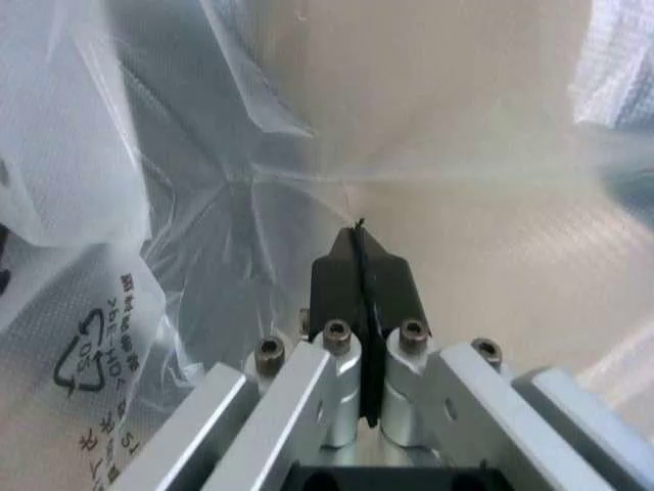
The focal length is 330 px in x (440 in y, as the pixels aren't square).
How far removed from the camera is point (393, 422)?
0.095m

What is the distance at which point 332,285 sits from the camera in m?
0.112

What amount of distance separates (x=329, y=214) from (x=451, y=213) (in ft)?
0.425

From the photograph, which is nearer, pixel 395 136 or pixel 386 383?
pixel 386 383

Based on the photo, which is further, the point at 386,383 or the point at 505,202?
the point at 505,202

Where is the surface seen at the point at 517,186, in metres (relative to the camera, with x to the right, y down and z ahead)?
(0.204, -0.048, 0.351)

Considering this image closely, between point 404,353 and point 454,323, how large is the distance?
10.52 inches

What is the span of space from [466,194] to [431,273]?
0.072 metres

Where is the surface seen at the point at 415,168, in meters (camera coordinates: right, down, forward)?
(0.089, -0.058, 0.325)

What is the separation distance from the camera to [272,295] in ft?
0.921

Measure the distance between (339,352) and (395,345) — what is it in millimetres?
16

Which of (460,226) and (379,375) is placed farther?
(460,226)

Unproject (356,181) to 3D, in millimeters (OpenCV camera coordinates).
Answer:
(30, -47, 314)

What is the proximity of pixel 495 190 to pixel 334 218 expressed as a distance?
176 mm

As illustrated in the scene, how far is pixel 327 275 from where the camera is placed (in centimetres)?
11.7

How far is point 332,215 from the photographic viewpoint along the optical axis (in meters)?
0.296

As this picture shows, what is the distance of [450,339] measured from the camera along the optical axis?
32.8 cm

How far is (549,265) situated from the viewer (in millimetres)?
366

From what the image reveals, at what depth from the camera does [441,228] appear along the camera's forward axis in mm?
332

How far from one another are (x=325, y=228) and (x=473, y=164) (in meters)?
0.163

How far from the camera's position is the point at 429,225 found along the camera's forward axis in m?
0.330
